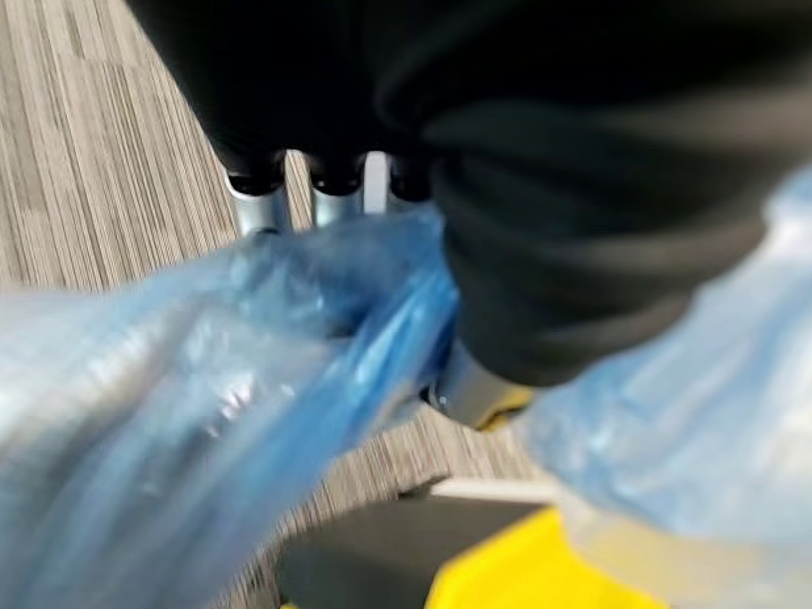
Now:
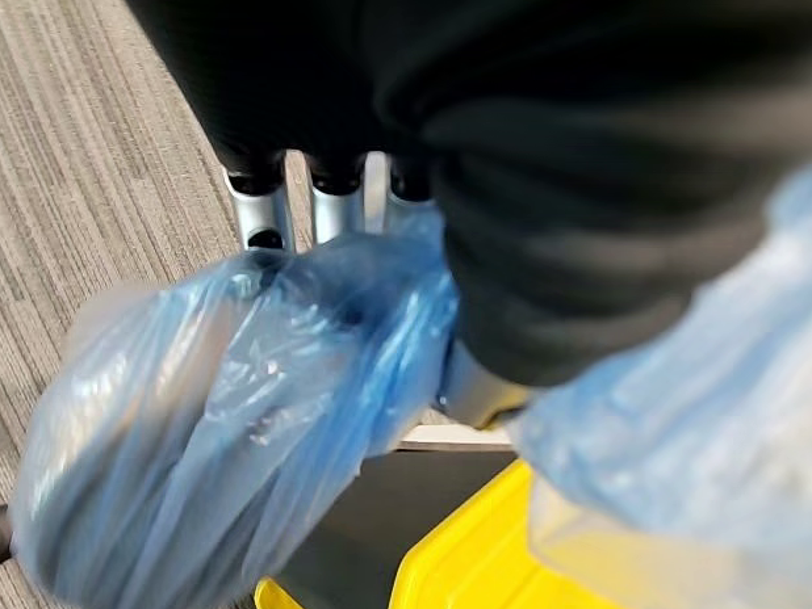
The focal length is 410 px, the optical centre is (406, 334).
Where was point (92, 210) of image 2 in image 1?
[182, 251]
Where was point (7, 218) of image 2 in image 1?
[112, 251]
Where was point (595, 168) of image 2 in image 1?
on the gripper
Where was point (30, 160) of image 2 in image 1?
[140, 206]
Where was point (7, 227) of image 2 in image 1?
[111, 258]
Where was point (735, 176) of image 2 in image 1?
on the gripper
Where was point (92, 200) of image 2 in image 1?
[183, 243]
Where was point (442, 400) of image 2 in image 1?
on the gripper
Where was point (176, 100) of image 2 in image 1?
hidden
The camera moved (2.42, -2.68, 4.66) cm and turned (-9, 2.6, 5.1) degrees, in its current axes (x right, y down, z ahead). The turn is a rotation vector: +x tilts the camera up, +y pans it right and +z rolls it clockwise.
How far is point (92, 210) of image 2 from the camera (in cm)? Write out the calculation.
Match in image 1: (182, 251)
Lens distortion: small
Without the rotation = (182, 251) rotated by (9, -2.6, -5.1) degrees = (137, 201)
Disparity in x = 137 - 92 = 45 px
Pixels from centre = 137 - 406 = -269 px
Depth = (focal length * move right - pixels from centre * move ahead) / disparity = (410 * 2.42 - (-269) * 4.66) / 45 = (992.2 - (-1253.54)) / 45 = 2245.74 / 45 = 49.9 cm
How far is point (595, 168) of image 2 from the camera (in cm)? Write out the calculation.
Match in image 1: it moves with the camera, so can't triangulate
Depth ≈ 4.9 cm
